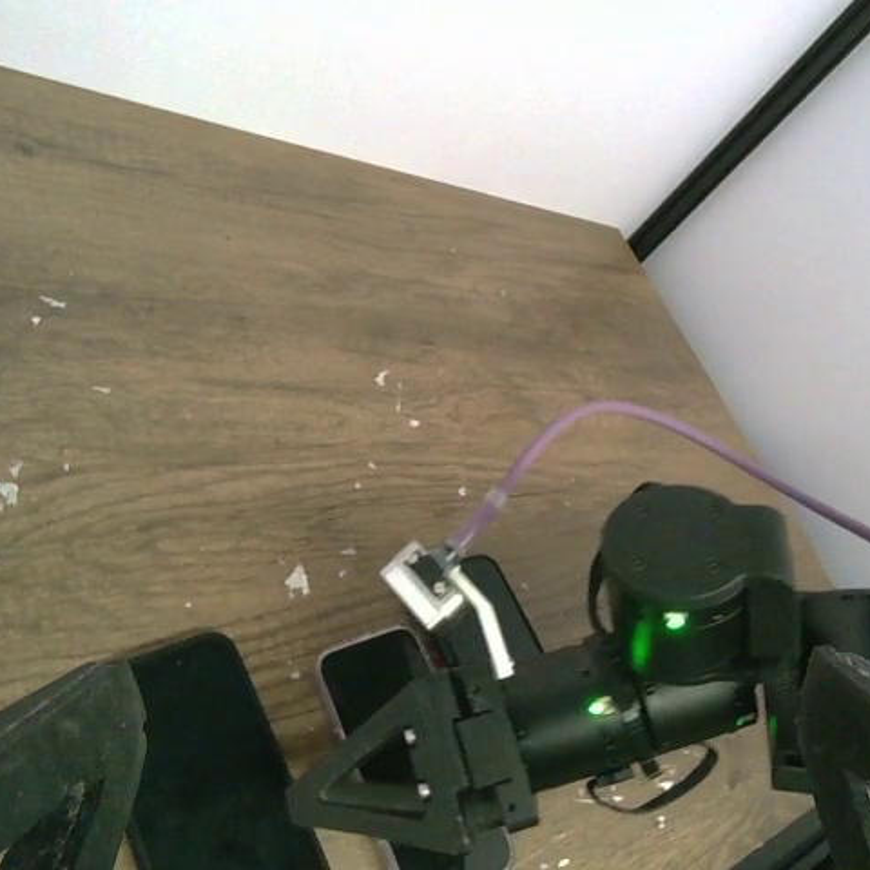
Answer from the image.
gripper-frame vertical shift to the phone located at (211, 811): down: 22.7 centimeters
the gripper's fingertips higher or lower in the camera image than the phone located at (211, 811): higher
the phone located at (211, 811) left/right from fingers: left: 12.1 centimeters
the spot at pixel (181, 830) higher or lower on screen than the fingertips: lower
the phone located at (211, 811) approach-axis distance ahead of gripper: 15.6 centimeters
